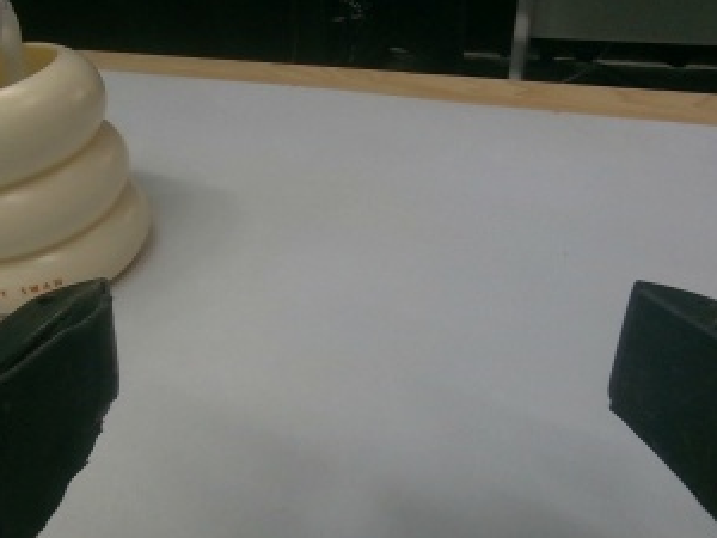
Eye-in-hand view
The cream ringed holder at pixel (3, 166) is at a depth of 182 millimeters.
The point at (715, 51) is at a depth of 1569 millimeters.
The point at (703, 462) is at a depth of 75 millimeters.
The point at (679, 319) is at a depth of 76 millimeters.
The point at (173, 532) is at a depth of 154 millimeters.
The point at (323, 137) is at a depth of 349 millimeters.
